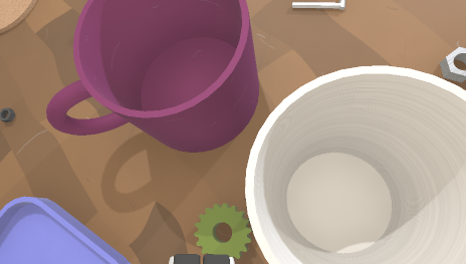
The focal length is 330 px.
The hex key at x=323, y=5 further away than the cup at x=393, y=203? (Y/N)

Y.

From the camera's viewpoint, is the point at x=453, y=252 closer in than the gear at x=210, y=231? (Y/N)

Y.

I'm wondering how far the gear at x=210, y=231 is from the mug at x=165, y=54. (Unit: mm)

123 mm.

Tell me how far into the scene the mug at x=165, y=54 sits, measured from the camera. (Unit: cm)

22.9 cm.

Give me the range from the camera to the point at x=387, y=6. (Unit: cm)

22.1 cm.

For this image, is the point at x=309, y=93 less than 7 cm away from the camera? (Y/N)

N.

